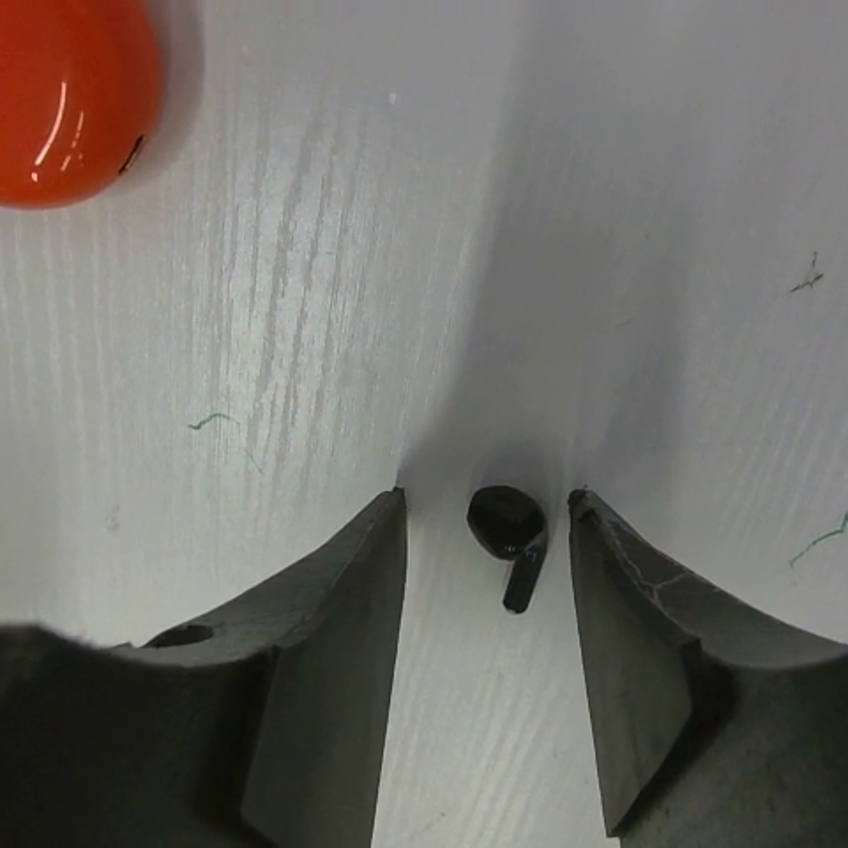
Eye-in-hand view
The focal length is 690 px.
- aligned with the orange-red disc within 2 in? True or false?
- False
- How far must you still advance to be level with the orange-red disc? Tell me briefly.
- About 1.0 in along the axis.
